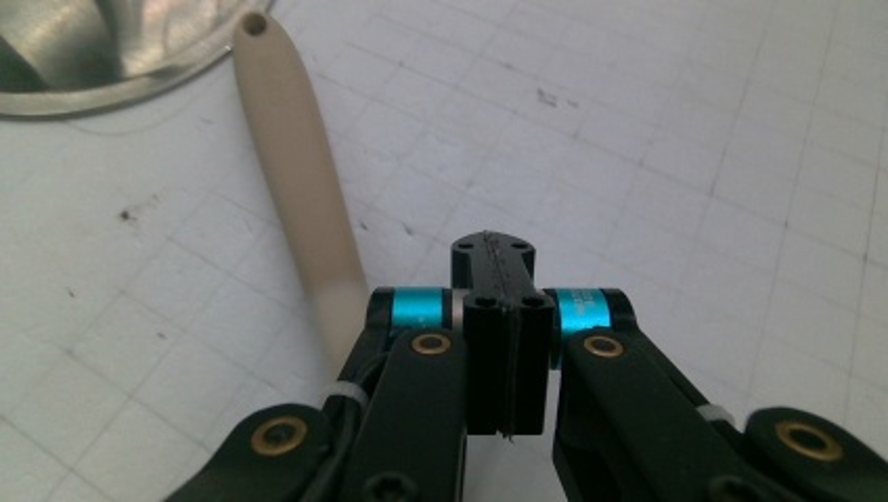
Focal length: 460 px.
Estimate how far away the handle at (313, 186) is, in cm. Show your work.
True size ≈ 2.0 cm
Edge pixels: (273, 199), (339, 178)
Size in the image = √((339 - 273)² + (199 - 178)²) = 69 px
Distance from the camera = focal length × true size / size in the image = 460 × 2.0 / 69 = 13.3 cm
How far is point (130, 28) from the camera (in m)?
0.17
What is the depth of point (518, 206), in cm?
14.6
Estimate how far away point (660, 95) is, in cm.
16.8
